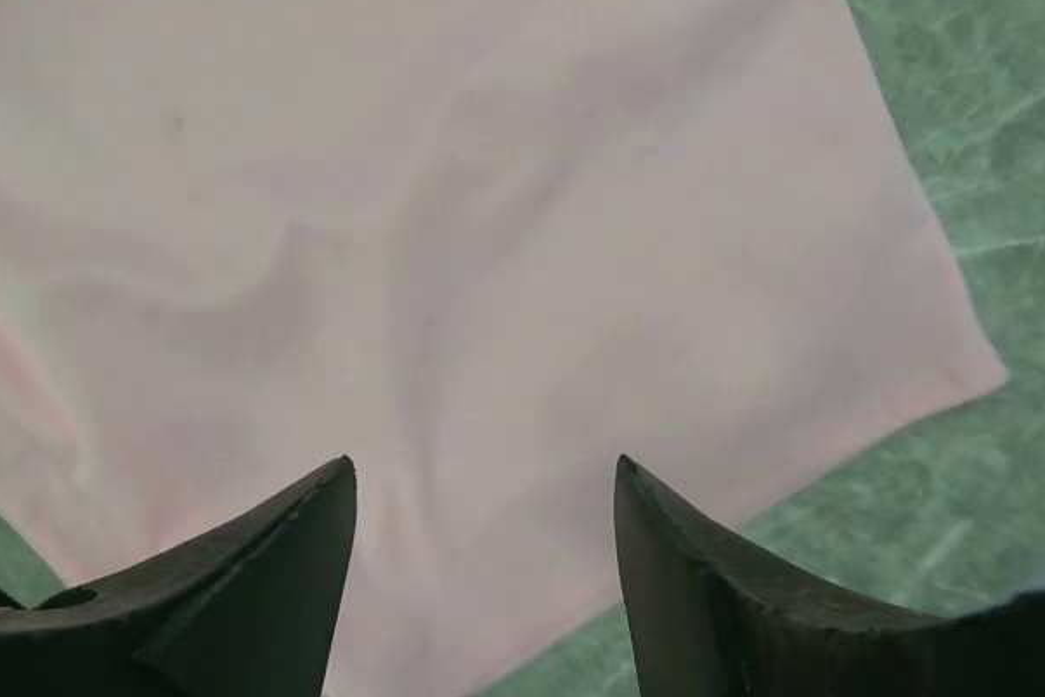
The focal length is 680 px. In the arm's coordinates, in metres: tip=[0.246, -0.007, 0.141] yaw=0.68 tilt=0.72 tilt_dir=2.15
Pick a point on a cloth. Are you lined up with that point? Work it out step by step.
Cloth: at (482, 238)
Spot straight below the gripper: (468, 384)
Error right in the image ≈ 0.006 m
Error up in the image ≈ 0.058 m
Image right, in the arm's axes = (cos(yaw), sin(yaw)) = (cos(0.68), sin(0.68)) = (0.778, 0.629)
Image up, in the arm's axes = (-sin(yaw), cos(yaw)) = (-0.629, 0.778)
Move = error right * image right + error up * image up = 0.006 * (0.778, 0.629) + 0.058 * (-0.629, 0.778) = (-0.032, 0.049) m
New position = tip + move = (0.246, -0.007) + (-0.032, 0.049) = (0.214, 0.042) m
Length of the move = sqrt((-0.032)^2 + 0.049^2) = 0.059 m
Lined up (within 0.02 m)? 0.059 >= 0.02, so no
